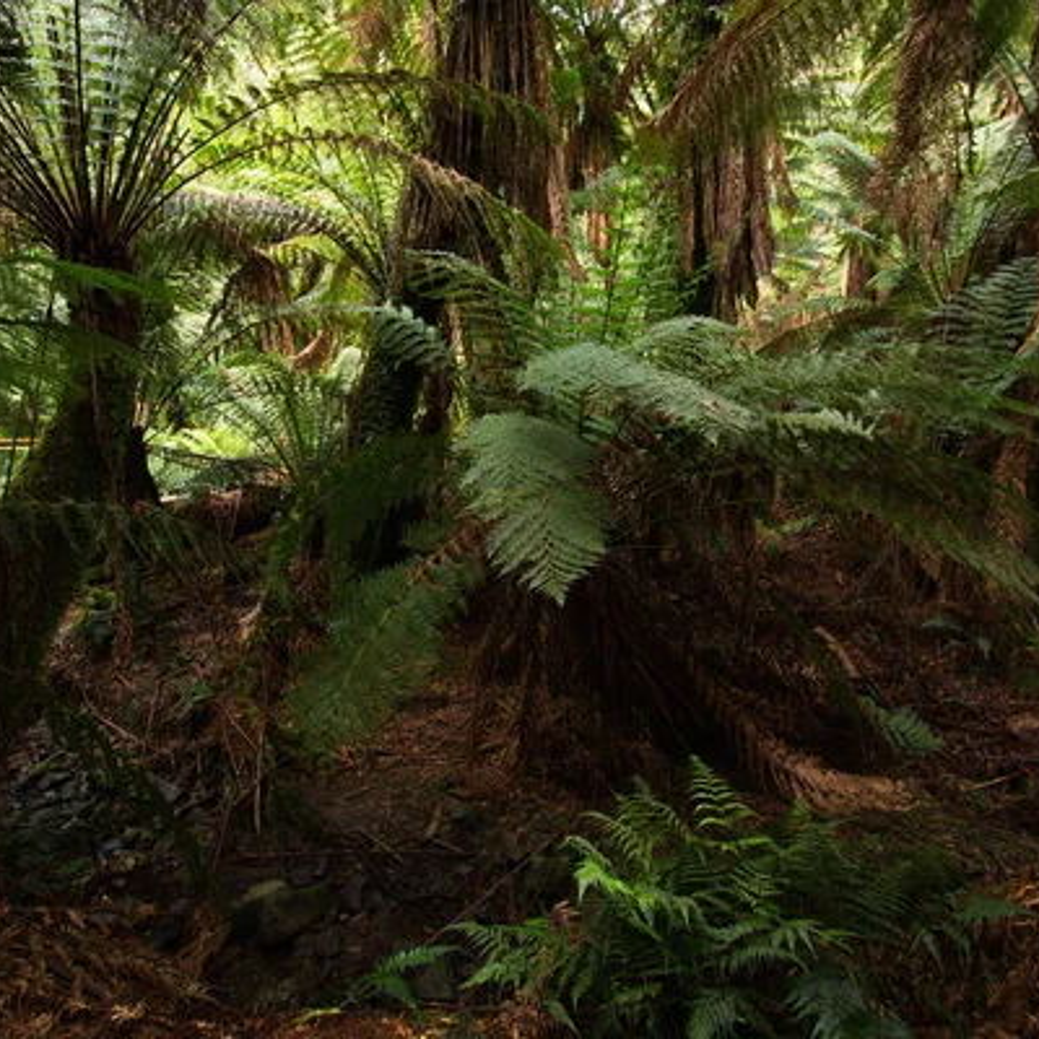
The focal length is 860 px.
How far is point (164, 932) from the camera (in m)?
1.927
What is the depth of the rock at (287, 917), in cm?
196.4
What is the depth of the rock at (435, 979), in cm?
174.9
